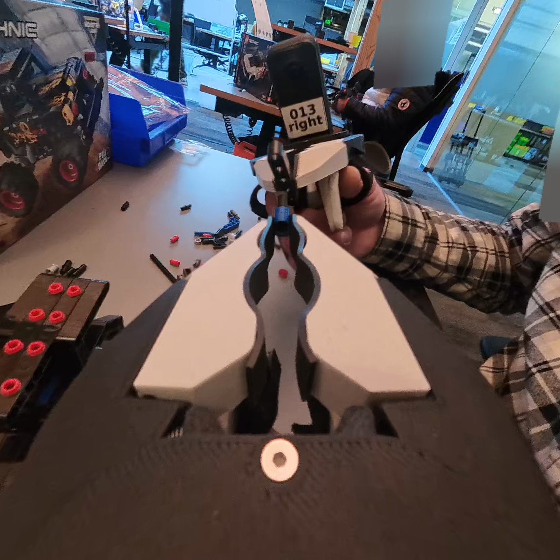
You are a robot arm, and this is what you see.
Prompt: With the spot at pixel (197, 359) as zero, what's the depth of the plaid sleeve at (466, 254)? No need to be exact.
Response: 10 in.

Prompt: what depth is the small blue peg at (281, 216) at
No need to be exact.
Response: 5 in.

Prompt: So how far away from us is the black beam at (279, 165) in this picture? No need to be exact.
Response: 5 in.

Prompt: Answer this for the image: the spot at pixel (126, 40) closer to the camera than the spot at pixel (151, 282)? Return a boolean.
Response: False

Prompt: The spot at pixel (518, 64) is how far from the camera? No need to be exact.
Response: 112 in.

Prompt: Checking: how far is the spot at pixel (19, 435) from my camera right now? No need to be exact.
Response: 5 in.

